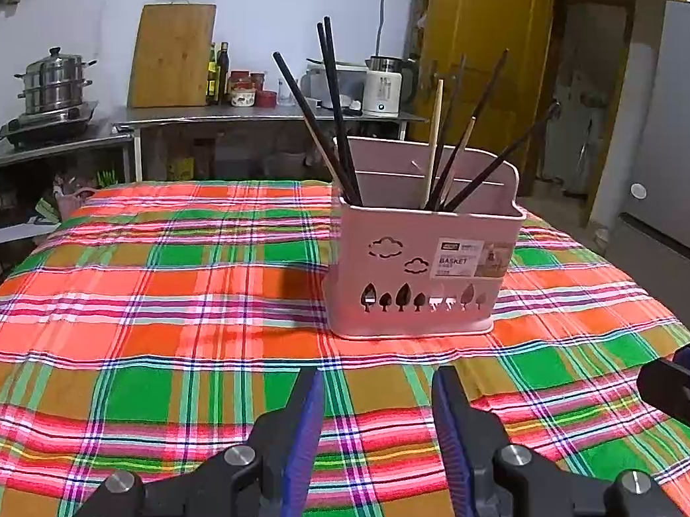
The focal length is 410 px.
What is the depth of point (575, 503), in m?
0.061
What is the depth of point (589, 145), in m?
3.601
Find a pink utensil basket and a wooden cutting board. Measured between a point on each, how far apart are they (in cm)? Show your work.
Pink utensil basket: pixel (410, 271), depth ≈ 30.7 cm
Wooden cutting board: pixel (171, 58), depth ≈ 129.0 cm
Offset across the image ≈ 119.9 cm
Depth offset = 129.0 − 30.7 = 98.3 cm
Distance = √(offset across the image² + depth offset²) = √(119.9² + 98.3²) = 155.0 cm
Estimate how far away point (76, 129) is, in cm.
94.6
